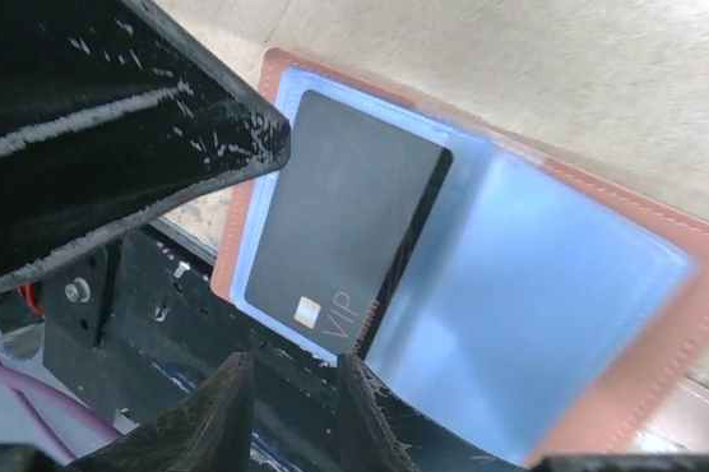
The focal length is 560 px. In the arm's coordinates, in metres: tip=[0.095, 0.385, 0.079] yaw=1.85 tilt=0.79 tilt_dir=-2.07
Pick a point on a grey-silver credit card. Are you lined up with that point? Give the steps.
Grey-silver credit card: pixel (362, 176)
Where the gripper would land if it went straight down: (385, 313)
Offset right in the image ≈ -0.010 m
Offset up in the image ≈ 0.046 m
Image right, in the arm's axes = (cos(yaw), sin(yaw)) = (cos(1.85), sin(1.85)) = (-0.276, 0.961)
Image up, in the arm's axes = (-sin(yaw), cos(yaw)) = (-0.961, -0.276)
Move = offset right · image right + offset up · image up = -0.010 · (-0.276, 0.961) + 0.046 · (-0.961, -0.276) = (-0.041, -0.022) m
New position = tip + move = (0.095, 0.385) + (-0.041, -0.022) = (0.054, 0.363) m
Distance to move = √((-0.041)² + (-0.022)²) = 0.047 m
Lined up (within 0.02 m)? 0.047 ≥ 0.02, so no
